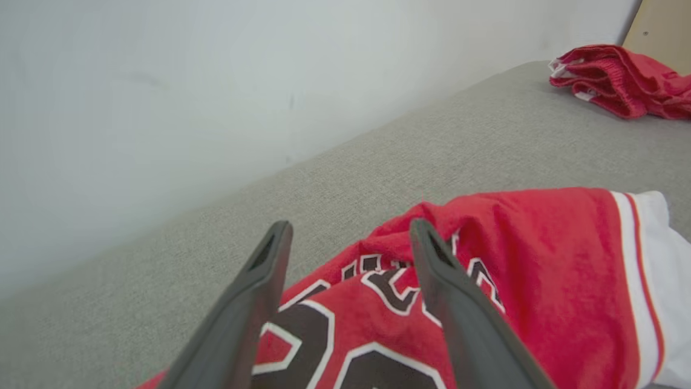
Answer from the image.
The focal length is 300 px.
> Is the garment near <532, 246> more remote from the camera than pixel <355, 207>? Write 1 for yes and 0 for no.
0
